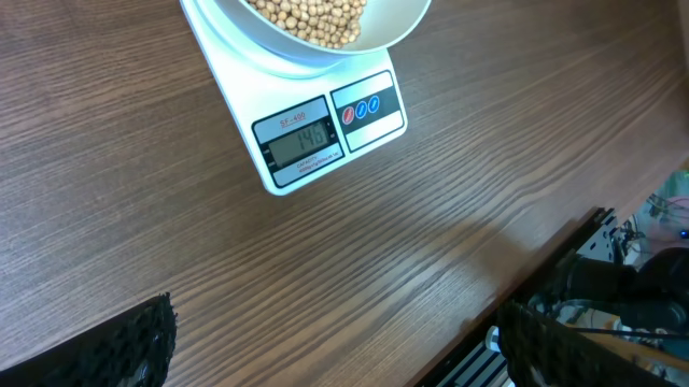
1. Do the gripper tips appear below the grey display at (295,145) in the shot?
Yes.
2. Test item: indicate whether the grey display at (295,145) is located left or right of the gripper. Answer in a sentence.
The grey display at (295,145) is positioned to the gripper's left.
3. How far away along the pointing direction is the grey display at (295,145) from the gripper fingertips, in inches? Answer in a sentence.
Measured along the approach axis, the fingertips are short of the grey display at (295,145) by 7.7 inches.
